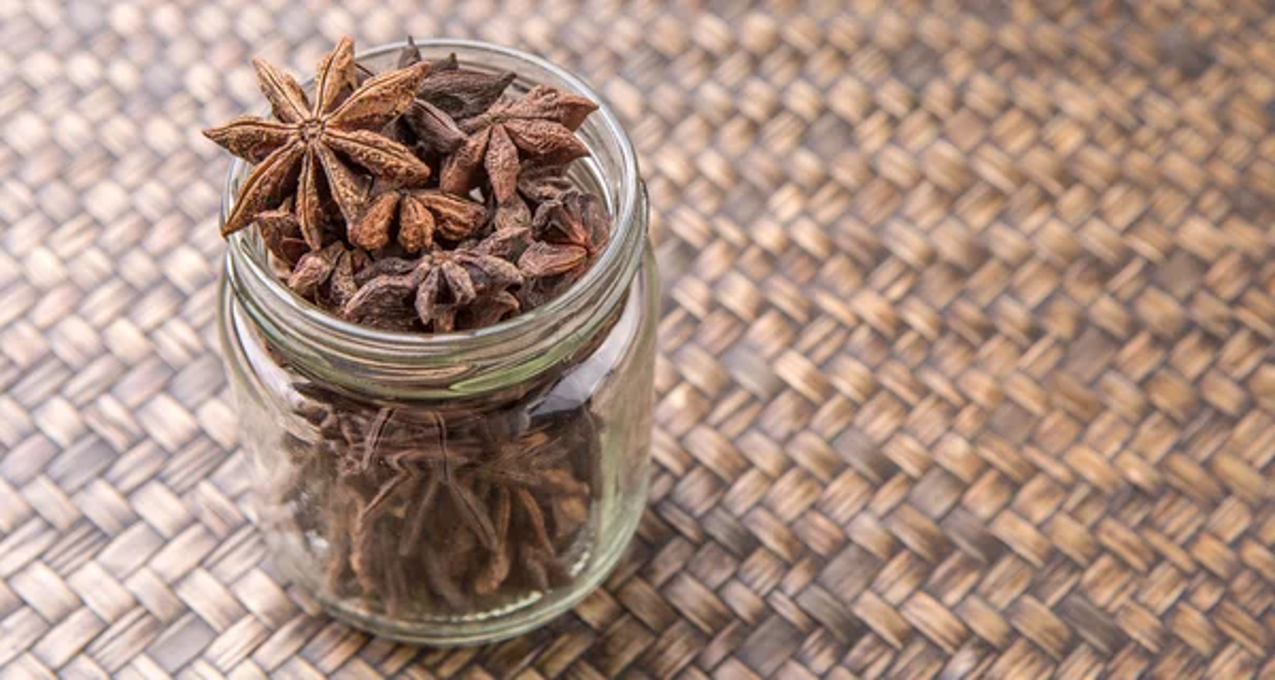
**Question:** the star anise pod at column 321, row 141 vs the spot at pixel column 183, row 47, which is further away
**Answer:** the spot at pixel column 183, row 47

**Question:** the jar rim at column 455, row 341 vs the spot at pixel column 1254, row 3, which is further away
**Answer:** the spot at pixel column 1254, row 3

**Question:** What is the true 3D distance from the jar neck at column 474, row 347 to the star anise pod at column 321, row 141? (in cm) A rough figure will do. Spell it out.
**Answer:** three centimetres

**Question:** How far does the camera sit from the glass mason jar at column 453, row 423? (in cm) A rough figure will do. Spell it out.
**Answer:** thirty-one centimetres

**Question:** What's the depth to the jar neck at column 474, row 347? (in cm) A rough figure will do. Spell it out.
**Answer:** thirty centimetres

**Question:** Could you estimate how far the spot at pixel column 426, row 372 is from the camera? (in cm) A rough figure will do. Spell it out.
**Answer:** thirty centimetres

